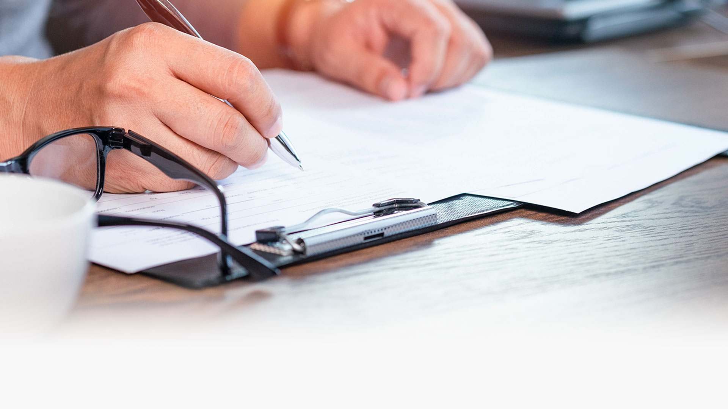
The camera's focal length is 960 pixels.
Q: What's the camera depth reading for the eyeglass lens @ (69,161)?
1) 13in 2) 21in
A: 2)
